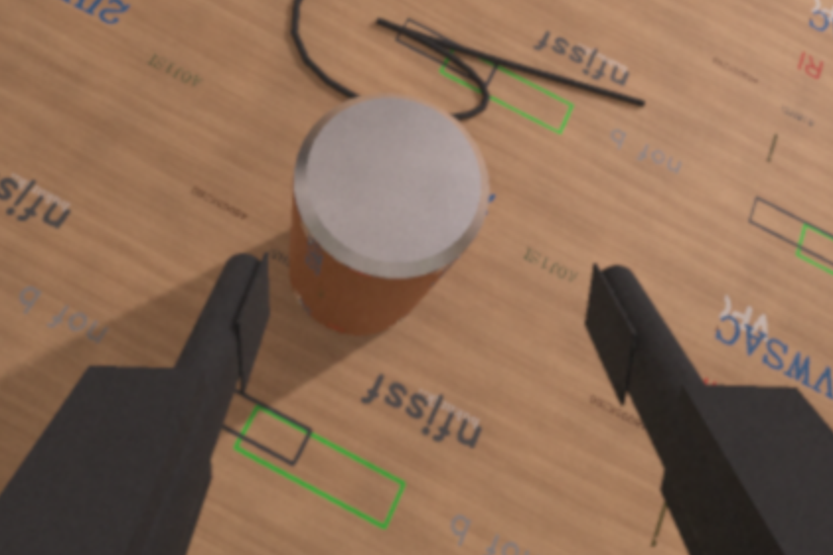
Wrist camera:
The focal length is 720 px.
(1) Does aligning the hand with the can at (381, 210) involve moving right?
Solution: No
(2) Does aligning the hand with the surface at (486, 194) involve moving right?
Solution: Yes
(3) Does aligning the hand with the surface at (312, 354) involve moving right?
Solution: No
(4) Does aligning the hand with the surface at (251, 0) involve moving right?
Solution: No
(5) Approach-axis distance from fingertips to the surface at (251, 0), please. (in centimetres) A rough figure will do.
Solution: 25
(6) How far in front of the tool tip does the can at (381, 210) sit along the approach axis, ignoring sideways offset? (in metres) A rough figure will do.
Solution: 0.06
